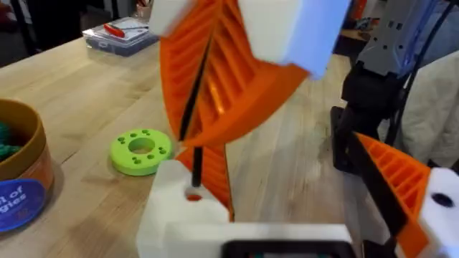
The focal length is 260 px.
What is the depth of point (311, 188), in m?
0.38
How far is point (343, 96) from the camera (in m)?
0.41
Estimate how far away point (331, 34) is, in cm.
10.7
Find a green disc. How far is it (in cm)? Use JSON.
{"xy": [140, 147], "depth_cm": 40.4}
